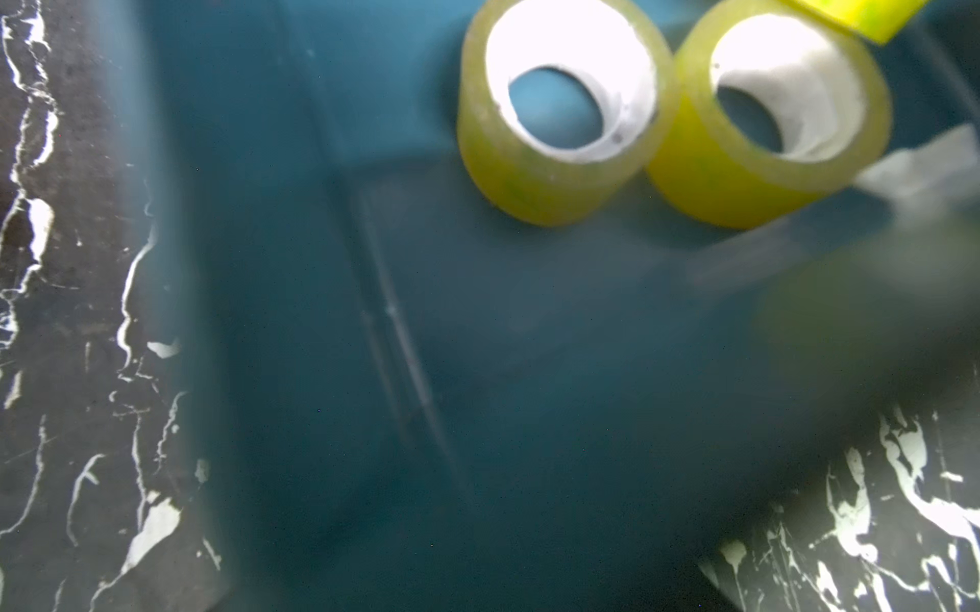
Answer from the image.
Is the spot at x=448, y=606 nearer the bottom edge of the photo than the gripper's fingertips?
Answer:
Yes.
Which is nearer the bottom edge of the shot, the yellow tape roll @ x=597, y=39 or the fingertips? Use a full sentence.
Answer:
The fingertips are nearer the bottom of the shot than the yellow tape roll @ x=597, y=39.
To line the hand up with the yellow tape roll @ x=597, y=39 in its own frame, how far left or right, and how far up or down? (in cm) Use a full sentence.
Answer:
To center the yellow tape roll @ x=597, y=39 on the tool axis, the gripper moves 5.0cm to the right and 11.4cm up.
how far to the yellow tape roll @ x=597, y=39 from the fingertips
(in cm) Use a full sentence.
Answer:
Distance from the claw tips to the yellow tape roll @ x=597, y=39 is estimated at 16.8cm.
